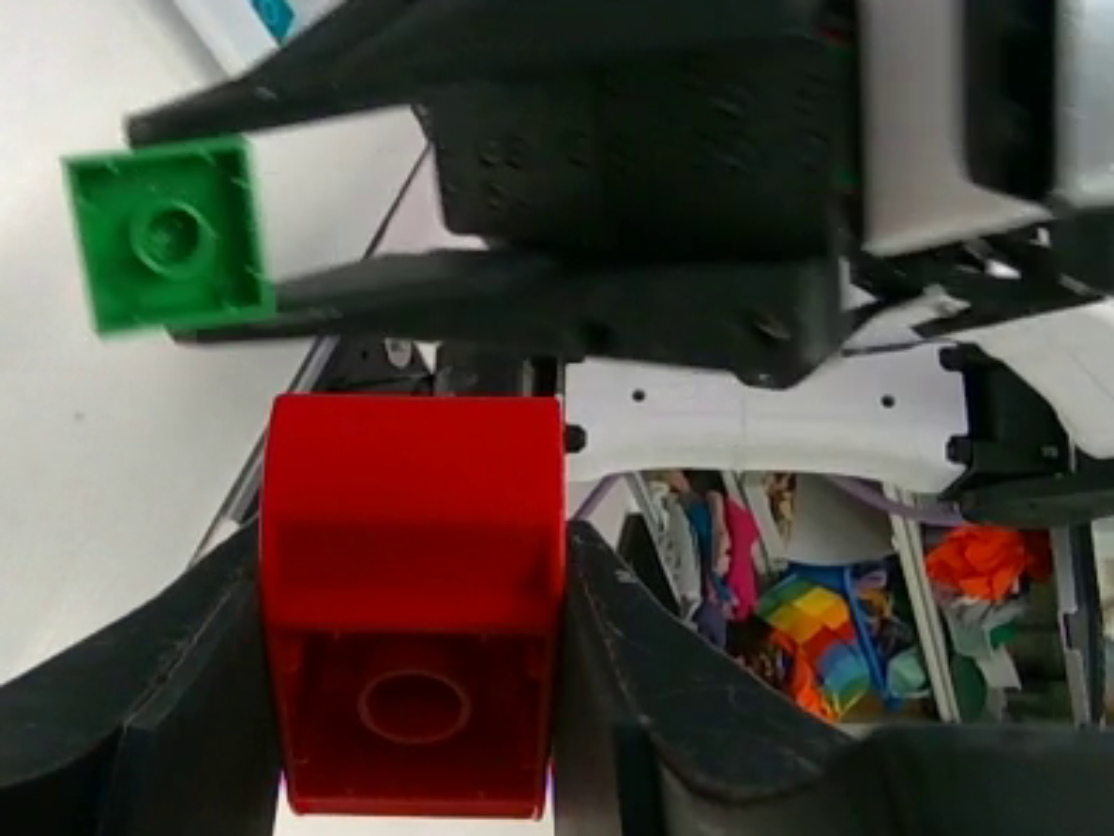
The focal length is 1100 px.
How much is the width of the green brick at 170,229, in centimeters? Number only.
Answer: 3.0
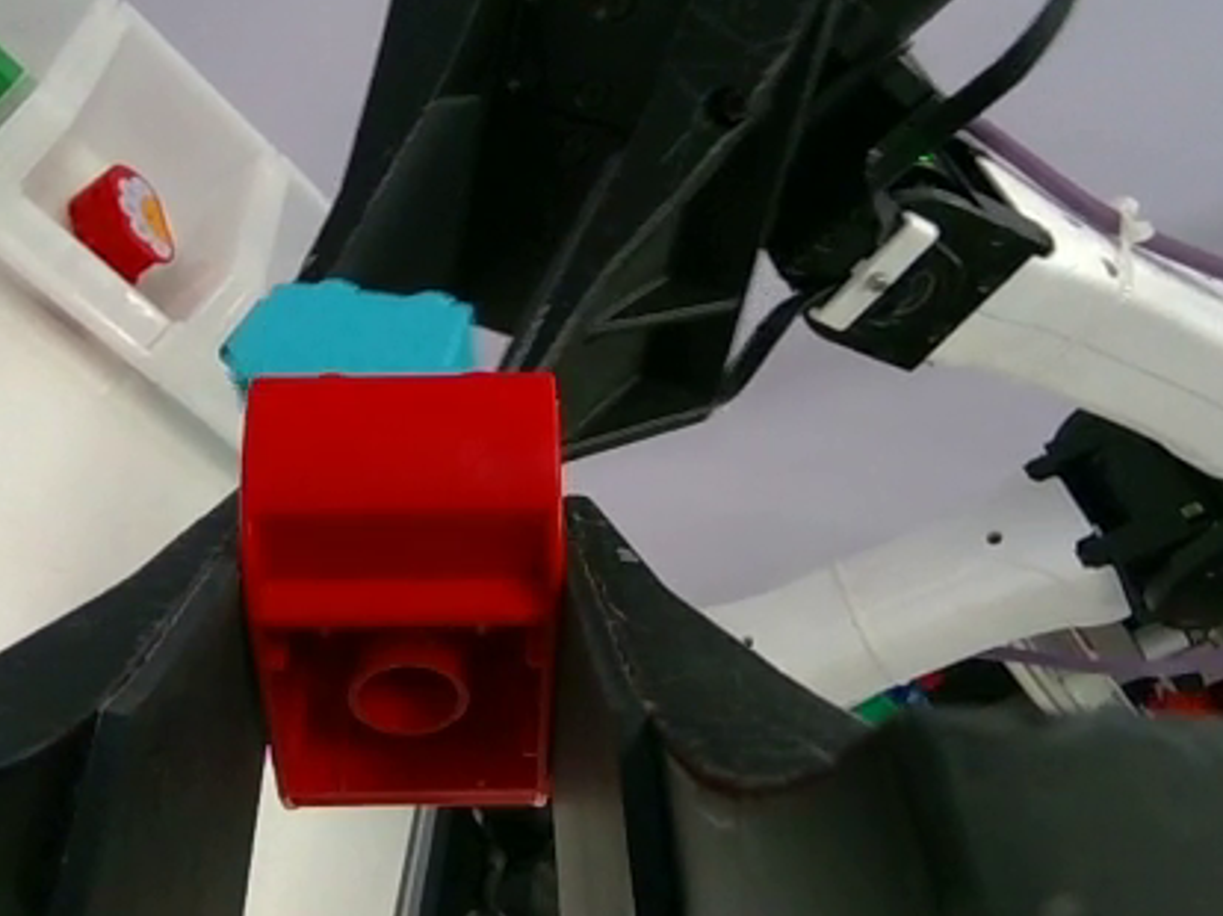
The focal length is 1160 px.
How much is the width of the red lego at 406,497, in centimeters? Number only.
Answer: 3.1
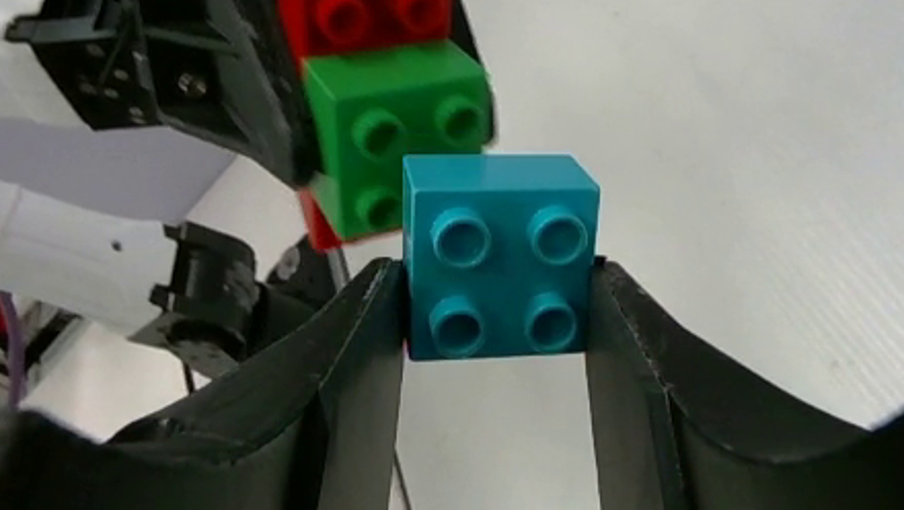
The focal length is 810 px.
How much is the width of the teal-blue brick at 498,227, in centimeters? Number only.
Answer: 3.1
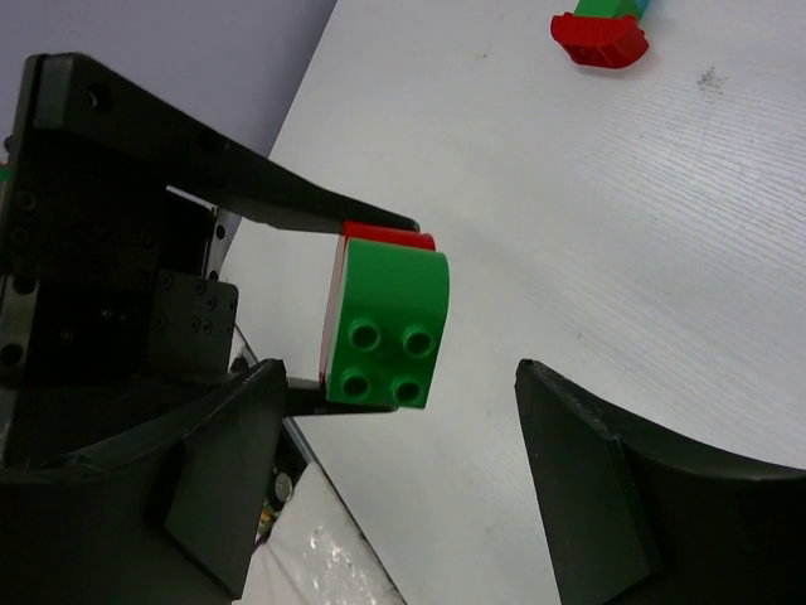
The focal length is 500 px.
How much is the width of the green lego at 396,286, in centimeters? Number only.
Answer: 3.1
